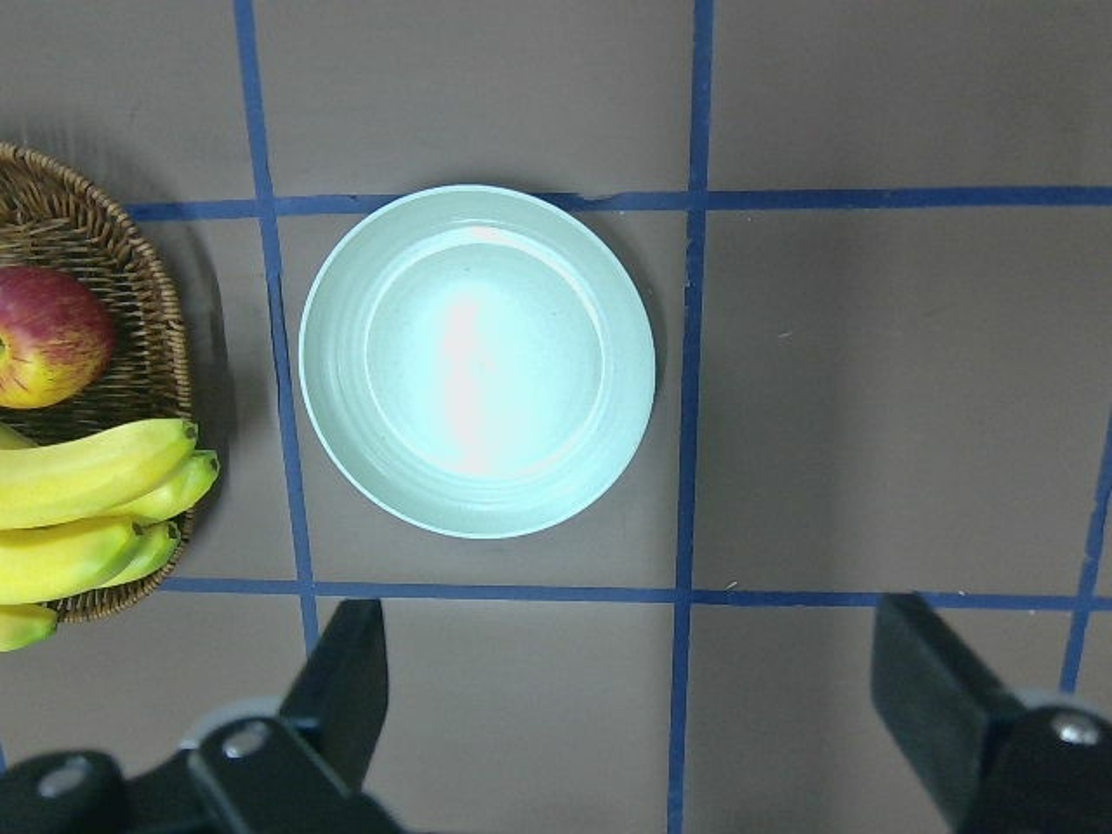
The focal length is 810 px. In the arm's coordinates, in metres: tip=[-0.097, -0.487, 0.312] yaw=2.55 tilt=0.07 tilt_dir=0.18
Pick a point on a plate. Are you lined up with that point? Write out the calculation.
Plate: at (478, 358)
Spot straight below the gripper: (631, 347)
Error right in the image: about -0.087 m
Error up in the image: about -0.009 m
Image right, in the arm's axes = (cos(yaw), sin(yaw)) = (cos(2.55), sin(2.55)) = (-0.830, 0.558)
Image up, in the arm's axes = (-sin(yaw), cos(yaw)) = (-0.558, -0.830)
Move = error right * image right + error up * image up = -0.087 * (-0.830, 0.558) + (-0.009) * (-0.558, -0.830) = (0.077, -0.041) m
New position = tip + move = (-0.097, -0.487) + (0.077, -0.041) = (-0.020, -0.528) m
Distance to move = sqrt(0.077^2 + (-0.041)^2) = 0.087 m
Lined up (within 0.02 m)? 0.087 >= 0.02, so no
